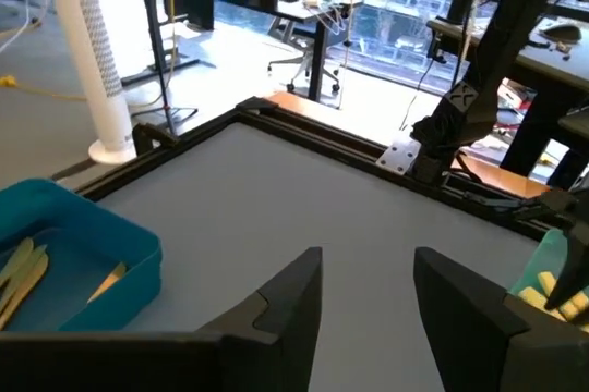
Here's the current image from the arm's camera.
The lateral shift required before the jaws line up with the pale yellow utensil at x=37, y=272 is 32.3 cm left.
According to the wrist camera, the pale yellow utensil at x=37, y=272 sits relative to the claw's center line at 14.2 cm down.
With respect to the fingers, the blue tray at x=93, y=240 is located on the left.
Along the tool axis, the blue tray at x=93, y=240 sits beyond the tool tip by 26.5 cm.
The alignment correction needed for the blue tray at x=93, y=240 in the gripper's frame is 28.9 cm left and 12.6 cm down.
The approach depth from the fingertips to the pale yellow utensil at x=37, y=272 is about 22.1 cm.
